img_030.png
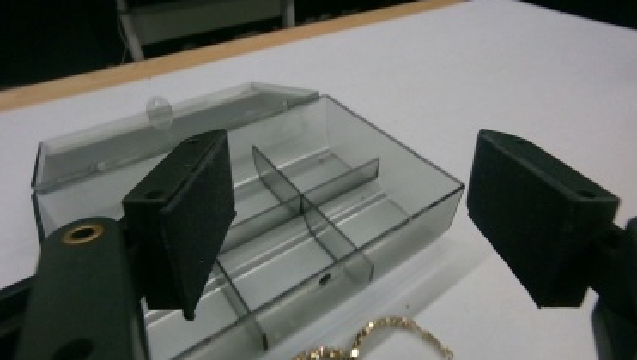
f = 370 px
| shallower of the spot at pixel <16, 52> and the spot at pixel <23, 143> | The spot at pixel <23, 143>. |
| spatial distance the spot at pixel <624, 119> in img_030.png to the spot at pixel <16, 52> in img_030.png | 167.1 centimetres. |
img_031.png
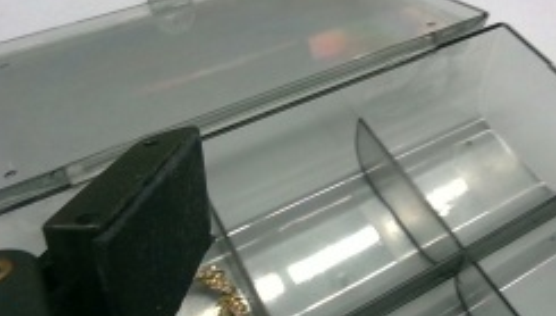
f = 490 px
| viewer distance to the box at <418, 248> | 16.4 centimetres. |
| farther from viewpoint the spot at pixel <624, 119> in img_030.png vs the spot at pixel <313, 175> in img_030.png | The spot at pixel <624, 119> in img_030.png. |
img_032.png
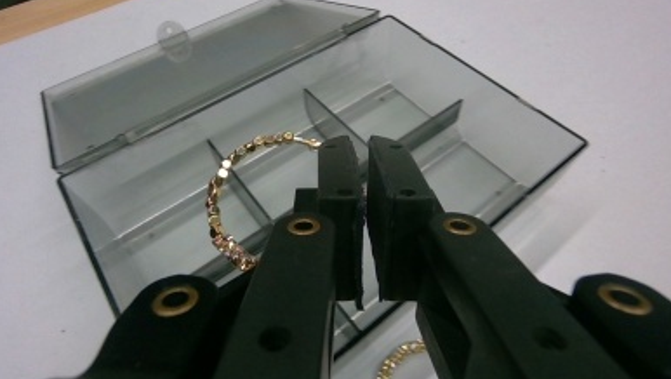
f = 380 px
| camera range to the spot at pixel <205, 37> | 27.6 centimetres. |
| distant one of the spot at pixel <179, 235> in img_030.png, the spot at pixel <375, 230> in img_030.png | The spot at pixel <375, 230> in img_030.png. |
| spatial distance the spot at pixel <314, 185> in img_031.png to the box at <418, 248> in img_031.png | 4.5 centimetres. |
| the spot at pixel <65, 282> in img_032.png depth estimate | 17.2 centimetres. |
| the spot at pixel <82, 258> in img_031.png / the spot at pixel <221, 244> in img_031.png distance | 9.9 centimetres. |
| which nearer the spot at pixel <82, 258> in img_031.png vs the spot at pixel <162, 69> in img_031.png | The spot at pixel <82, 258> in img_031.png. |
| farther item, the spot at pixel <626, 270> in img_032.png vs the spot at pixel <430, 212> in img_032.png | The spot at pixel <626, 270> in img_032.png. |
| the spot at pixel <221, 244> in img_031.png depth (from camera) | 17.0 centimetres. |
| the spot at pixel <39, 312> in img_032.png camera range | 16.4 centimetres. |
